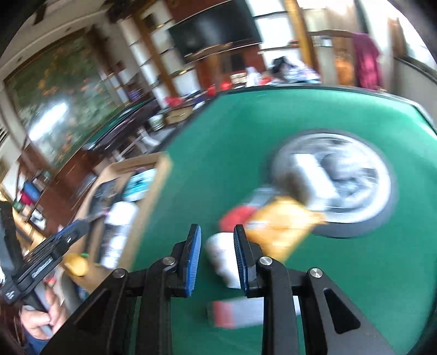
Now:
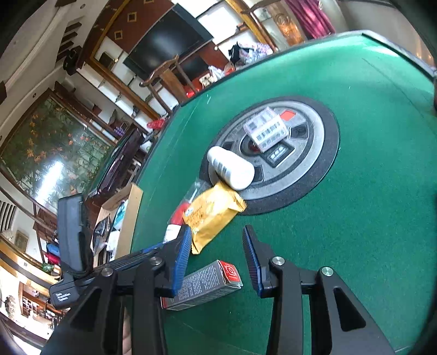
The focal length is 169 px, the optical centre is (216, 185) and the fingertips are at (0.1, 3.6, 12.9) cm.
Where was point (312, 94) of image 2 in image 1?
[377, 144]
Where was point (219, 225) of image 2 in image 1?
[299, 240]
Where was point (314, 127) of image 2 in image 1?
[382, 176]
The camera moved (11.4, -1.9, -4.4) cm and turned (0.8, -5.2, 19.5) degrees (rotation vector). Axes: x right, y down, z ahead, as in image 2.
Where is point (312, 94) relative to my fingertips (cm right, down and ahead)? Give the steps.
Same point in image 1: (377, 144)
Lens distortion: too large to triangulate
Estimated depth ≈ 22.0 cm
Right of the camera ≈ 16.1 cm
Down from the camera ≈ -15.4 cm
From the fingertips = (right, down, depth) − fingertips = (16.1, -15.4, 22.0) − (0.1, 3.6, 12.9) = (16.0, -19.0, 9.1) cm
Between the fingers? no
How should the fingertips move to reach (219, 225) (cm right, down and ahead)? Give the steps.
Same point in image 1: (299, 240)
Lens distortion: too large to triangulate
Estimated depth ≈ 19.2 cm
Right of the camera = (x − centre x) × depth ÷ focal length = (219 − 216) × 19.2 ÷ 169 = 0.3 cm
Down from the camera = (y − centre y) × depth ÷ focal length = (225 − 185) × 19.2 ÷ 169 = 4.5 cm
From the fingertips = (right, down, depth) − fingertips = (0.3, 4.5, 19.2) − (0.1, 3.6, 12.9) = (0.2, 0.9, 6.3) cm
Between the fingers? no
